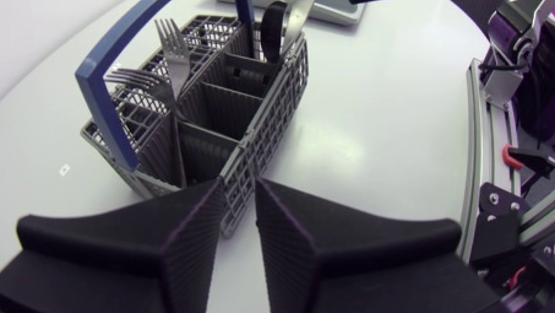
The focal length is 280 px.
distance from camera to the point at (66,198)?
29.7 centimeters

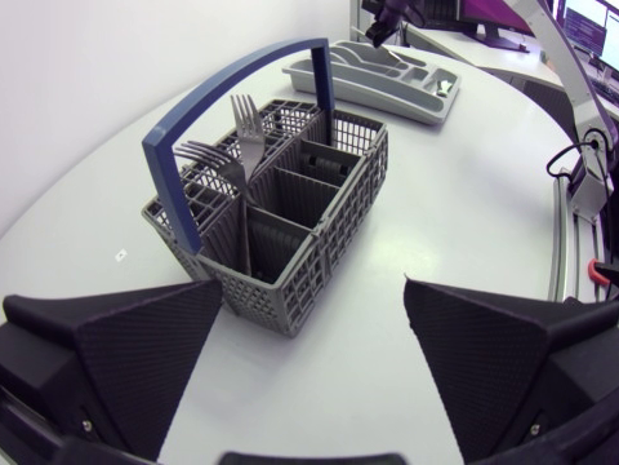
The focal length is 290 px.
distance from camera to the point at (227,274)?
19.5 centimeters

